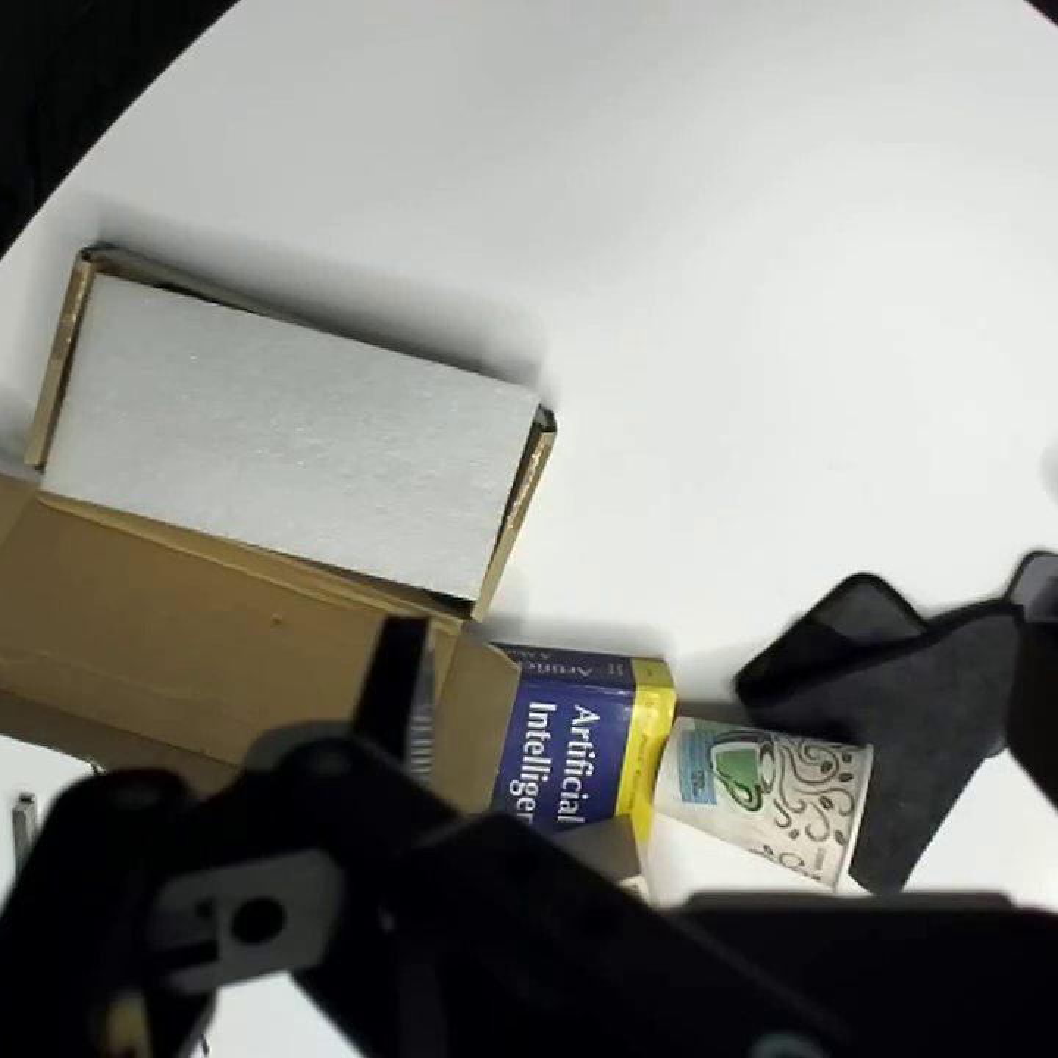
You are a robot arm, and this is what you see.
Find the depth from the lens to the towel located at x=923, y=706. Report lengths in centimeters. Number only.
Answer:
65.3
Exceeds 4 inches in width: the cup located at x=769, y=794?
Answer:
no
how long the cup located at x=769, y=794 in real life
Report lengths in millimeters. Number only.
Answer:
118
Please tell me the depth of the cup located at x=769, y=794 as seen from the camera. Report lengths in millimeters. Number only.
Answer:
612
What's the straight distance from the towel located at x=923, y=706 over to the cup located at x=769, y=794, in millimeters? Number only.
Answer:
120
